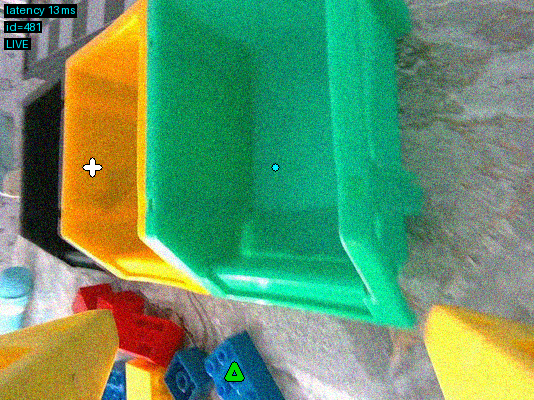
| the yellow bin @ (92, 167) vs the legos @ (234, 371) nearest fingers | The legos |
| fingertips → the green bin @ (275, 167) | 0.134 metres |
